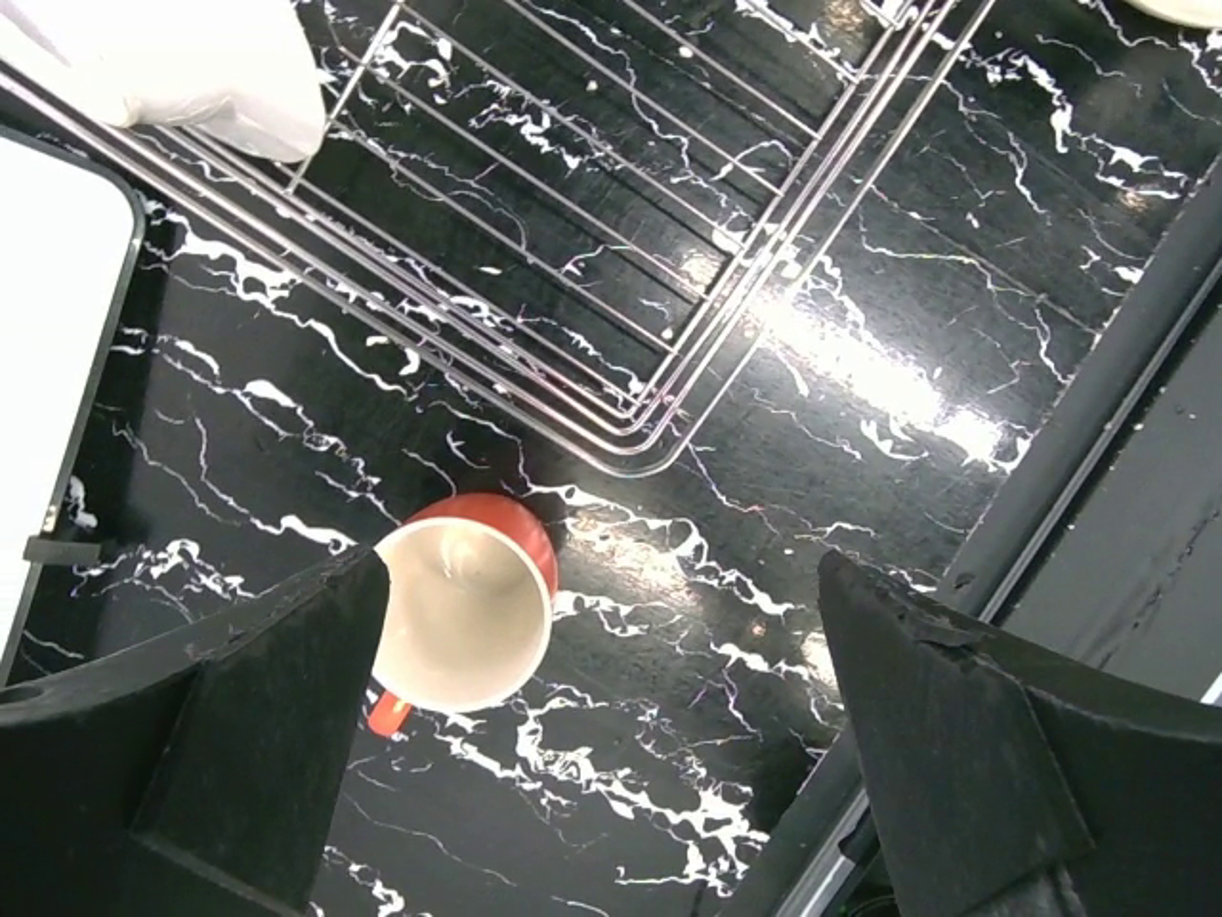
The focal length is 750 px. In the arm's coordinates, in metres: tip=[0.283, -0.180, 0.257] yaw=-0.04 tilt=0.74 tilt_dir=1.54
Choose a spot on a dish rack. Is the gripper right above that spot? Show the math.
Dish rack: at (587, 272)
Where the gripper would land: (610, 442)
Gap right in the picture ≈ -0.013 m
Gap up in the picture ≈ 0.087 m
Picture right, in the arm's axes = (cos(yaw), sin(yaw)) = (cos(-0.04), sin(-0.04)) = (0.999, -0.040)
Picture up, in the arm's axes = (-sin(yaw), cos(yaw)) = (0.040, 0.999)
Move = gap right * picture right + gap up * picture up = -0.013 * (0.999, -0.040) + 0.087 * (0.040, 0.999) = (-0.010, 0.087) m
Target = tip + move = (0.283, -0.180) + (-0.010, 0.087) = (0.273, -0.093) m
Distance to move = sqrt((-0.010)^2 + 0.087^2) = 0.088 m
Lined up (within 0.02 m)? 0.088 >= 0.02, so no
